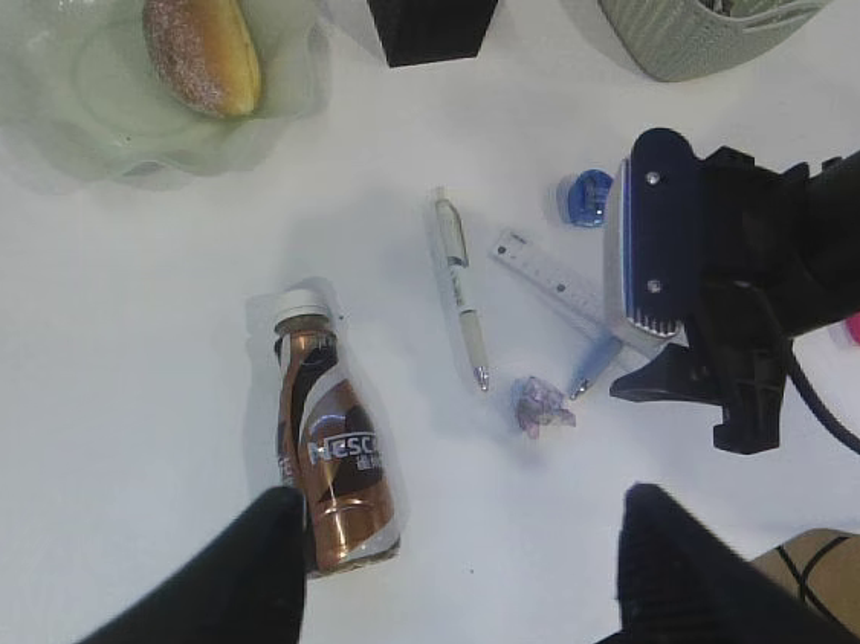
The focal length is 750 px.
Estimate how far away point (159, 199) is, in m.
0.488
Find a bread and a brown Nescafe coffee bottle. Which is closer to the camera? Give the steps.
Bread: at (199, 41), depth: about 46.0 cm
Brown Nescafe coffee bottle: at (329, 441), depth: about 41.2 cm
Comparison: 41.2 < 46.0
Closer: brown Nescafe coffee bottle
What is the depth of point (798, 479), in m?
0.536
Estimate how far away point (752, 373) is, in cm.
28.9
